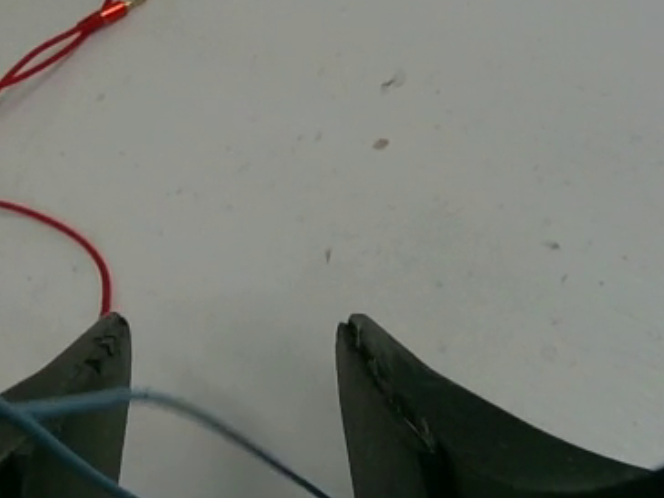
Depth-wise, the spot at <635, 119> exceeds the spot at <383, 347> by 12 cm.
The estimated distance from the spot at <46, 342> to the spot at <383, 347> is 18 cm.
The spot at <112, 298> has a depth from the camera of 26 cm.
